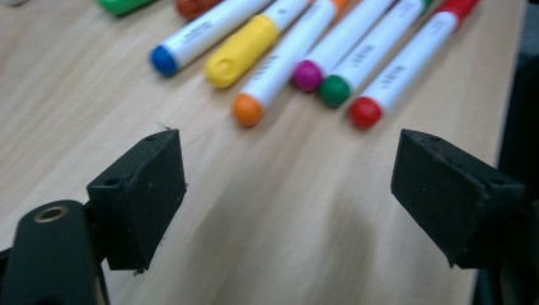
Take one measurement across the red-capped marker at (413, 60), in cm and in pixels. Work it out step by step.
True size ≈ 1.3 cm
Opposite edges: (402, 50), (422, 68)
Size in the image = √((422 − 402)² + (68 − 50)²) = 27 px
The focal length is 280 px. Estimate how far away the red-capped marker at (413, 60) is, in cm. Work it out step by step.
Depth = focal length × true size ÷ size in the image = 280 × 1.3 ÷ 27 = 13.5 cm
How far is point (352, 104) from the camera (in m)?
0.13
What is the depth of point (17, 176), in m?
0.12
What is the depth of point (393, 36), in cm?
14.7
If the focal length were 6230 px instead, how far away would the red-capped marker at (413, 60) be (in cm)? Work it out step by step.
Depth = focal length × true size ÷ size in the image = 6230 × 1.3 ÷ 27 = 300.0 cm
